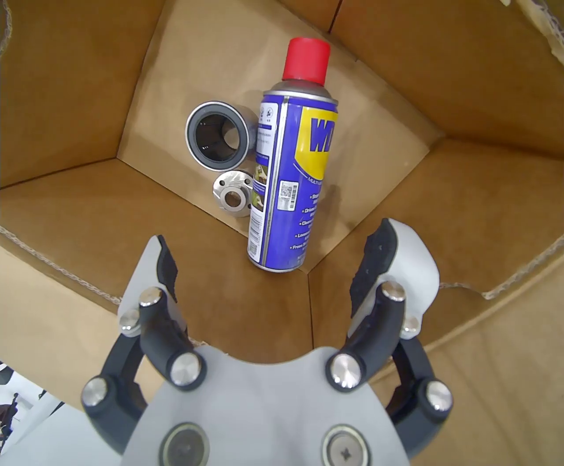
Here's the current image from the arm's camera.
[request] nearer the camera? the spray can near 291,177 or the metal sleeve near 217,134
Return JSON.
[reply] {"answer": "spray can"}
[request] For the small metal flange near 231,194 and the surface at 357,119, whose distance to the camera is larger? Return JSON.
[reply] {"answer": "small metal flange near 231,194"}
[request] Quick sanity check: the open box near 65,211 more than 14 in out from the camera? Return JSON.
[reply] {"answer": false}
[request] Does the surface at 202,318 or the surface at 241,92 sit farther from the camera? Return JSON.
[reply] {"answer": "surface at 241,92"}
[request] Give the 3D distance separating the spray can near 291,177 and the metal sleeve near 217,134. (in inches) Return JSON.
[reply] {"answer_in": 3.6}
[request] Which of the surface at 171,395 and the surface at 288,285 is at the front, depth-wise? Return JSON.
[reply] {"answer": "surface at 171,395"}
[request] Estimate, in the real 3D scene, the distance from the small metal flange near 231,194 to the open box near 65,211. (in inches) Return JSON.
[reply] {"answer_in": 5.7}
